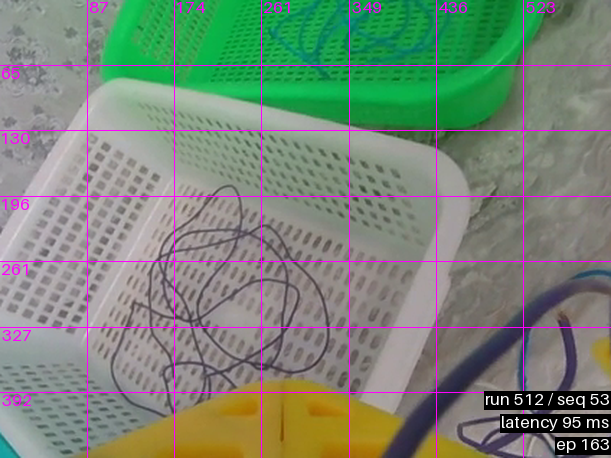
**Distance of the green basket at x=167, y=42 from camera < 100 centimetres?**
Yes.

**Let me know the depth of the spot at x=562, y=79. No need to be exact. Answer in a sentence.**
Seen from the camera, the spot at x=562, y=79 lies at a depth of 39 centimetres.

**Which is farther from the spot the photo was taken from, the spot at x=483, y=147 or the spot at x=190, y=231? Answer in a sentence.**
Between the spot at x=483, y=147 and the spot at x=190, y=231, the more distant from the lens is the spot at x=190, y=231.

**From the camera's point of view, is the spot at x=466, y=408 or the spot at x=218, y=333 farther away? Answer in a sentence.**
Between the spot at x=218, y=333 and the spot at x=466, y=408, the object deeper in the scene is the spot at x=218, y=333.

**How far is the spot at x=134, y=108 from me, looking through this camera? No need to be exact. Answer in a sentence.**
The camera depth at the spot at x=134, y=108 is 46 centimetres.

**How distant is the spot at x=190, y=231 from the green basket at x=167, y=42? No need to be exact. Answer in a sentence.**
The vector from the green basket at x=167, y=42 to the spot at x=190, y=231 has a length of 20 centimetres.

